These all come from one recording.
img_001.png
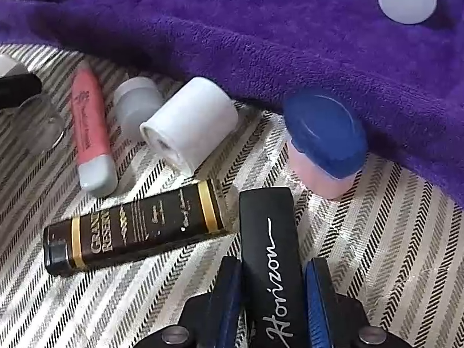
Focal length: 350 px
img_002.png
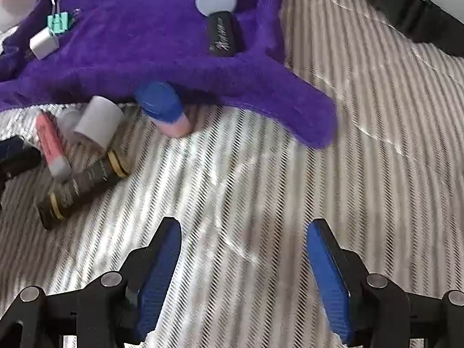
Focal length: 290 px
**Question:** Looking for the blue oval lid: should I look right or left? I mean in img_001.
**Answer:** Right.

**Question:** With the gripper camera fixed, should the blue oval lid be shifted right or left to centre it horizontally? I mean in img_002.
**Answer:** Right.

